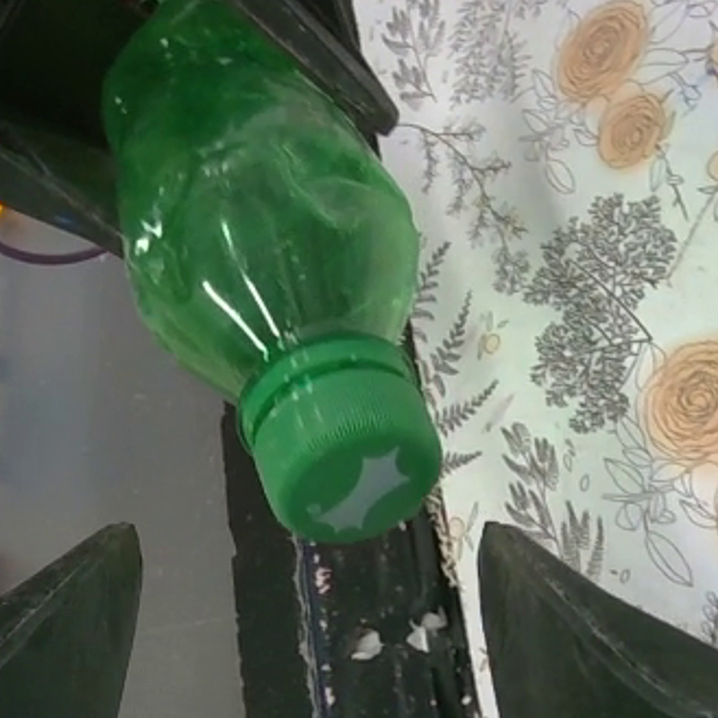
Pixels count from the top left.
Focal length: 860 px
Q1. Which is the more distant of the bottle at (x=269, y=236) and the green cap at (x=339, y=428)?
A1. the bottle

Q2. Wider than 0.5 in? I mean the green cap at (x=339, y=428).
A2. yes

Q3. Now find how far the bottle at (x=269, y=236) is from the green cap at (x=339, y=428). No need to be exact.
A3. approximately 4 cm

